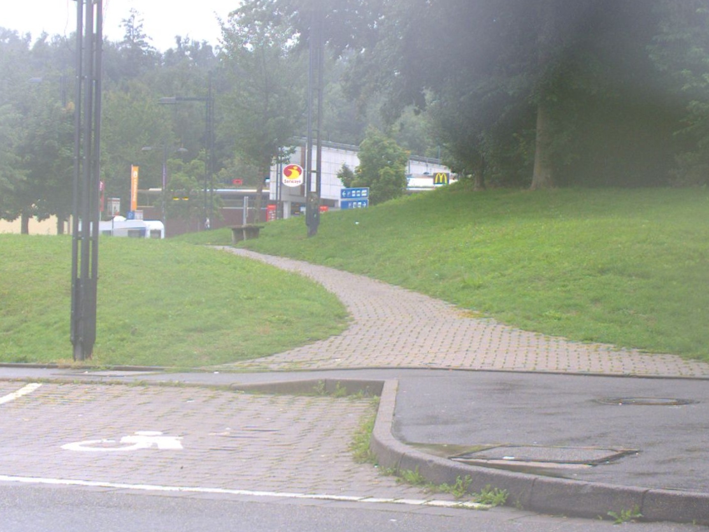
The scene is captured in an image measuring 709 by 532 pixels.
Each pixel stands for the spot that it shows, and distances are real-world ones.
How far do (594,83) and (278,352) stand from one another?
75.5 ft

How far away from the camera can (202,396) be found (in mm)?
19365

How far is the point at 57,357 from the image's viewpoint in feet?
77.5

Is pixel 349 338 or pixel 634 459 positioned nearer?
pixel 634 459

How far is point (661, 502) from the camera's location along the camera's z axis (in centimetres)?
1127

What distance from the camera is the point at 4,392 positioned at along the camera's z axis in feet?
66.5

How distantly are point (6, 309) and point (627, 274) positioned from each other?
822cm

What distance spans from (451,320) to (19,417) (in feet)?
30.6

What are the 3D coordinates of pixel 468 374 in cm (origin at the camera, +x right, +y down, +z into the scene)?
(104, 98, 2007)

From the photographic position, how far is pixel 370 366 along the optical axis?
21.0 metres

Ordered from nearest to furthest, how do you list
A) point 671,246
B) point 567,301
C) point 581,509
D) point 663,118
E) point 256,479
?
1. point 581,509
2. point 256,479
3. point 567,301
4. point 671,246
5. point 663,118

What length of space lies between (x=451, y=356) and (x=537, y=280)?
7802mm

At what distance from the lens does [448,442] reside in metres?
14.6

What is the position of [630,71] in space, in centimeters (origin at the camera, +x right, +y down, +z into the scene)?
(586, -412, 4659)

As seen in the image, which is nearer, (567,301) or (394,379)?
(394,379)

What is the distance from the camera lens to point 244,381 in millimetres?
20045

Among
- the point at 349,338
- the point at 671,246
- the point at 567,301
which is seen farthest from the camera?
the point at 671,246

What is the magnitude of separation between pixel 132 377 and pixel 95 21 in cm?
436

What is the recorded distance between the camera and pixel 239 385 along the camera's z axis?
19.9m

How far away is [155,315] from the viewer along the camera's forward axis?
84.5 feet

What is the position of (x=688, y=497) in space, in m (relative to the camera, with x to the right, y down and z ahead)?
(1.71, 1.18, 11.24)

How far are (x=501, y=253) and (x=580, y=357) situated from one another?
1258 centimetres

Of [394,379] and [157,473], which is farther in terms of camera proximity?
[394,379]
